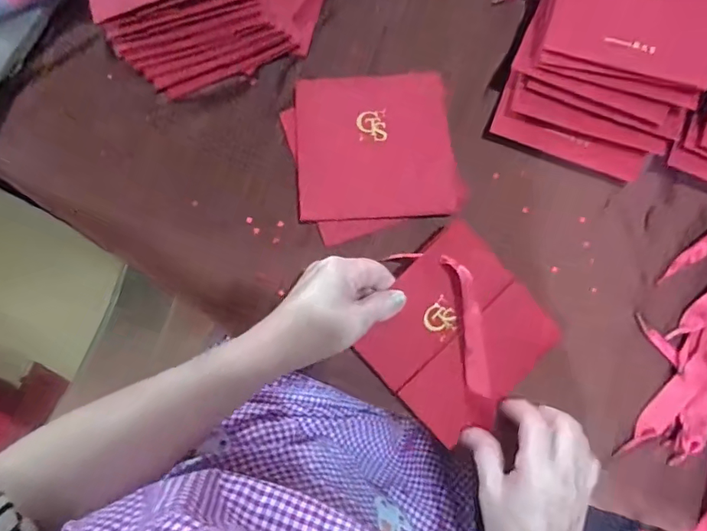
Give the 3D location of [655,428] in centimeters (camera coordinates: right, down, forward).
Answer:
(25.1, 13.5, 39.1)

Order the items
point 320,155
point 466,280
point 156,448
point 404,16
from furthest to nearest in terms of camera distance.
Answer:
1. point 404,16
2. point 320,155
3. point 466,280
4. point 156,448

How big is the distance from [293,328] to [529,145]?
28.8 cm

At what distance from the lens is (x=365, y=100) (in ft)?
1.466

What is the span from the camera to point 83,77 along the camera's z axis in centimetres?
45.2

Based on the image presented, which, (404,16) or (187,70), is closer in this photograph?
(187,70)

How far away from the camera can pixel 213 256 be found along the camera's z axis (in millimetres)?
434

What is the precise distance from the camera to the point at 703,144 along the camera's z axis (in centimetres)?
41.9

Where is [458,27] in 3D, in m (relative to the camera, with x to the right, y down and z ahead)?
(0.109, -0.246, 0.490)

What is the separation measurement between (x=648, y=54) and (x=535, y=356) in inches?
10.78

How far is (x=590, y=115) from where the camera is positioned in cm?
43.1

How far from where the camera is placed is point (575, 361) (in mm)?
408

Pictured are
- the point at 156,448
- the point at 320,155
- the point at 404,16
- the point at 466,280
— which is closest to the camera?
the point at 156,448

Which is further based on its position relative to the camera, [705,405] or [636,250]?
[636,250]

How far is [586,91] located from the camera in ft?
1.388

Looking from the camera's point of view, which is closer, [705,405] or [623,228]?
[705,405]

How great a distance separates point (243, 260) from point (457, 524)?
0.311 meters

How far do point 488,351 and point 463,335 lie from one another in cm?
2.5

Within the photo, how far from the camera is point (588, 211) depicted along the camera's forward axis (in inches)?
17.31

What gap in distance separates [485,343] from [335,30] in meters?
0.341

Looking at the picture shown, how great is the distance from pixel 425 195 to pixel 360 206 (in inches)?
2.33

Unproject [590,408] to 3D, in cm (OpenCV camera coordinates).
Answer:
(20.1, 12.1, 40.1)

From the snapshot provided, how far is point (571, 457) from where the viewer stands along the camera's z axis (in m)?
0.355
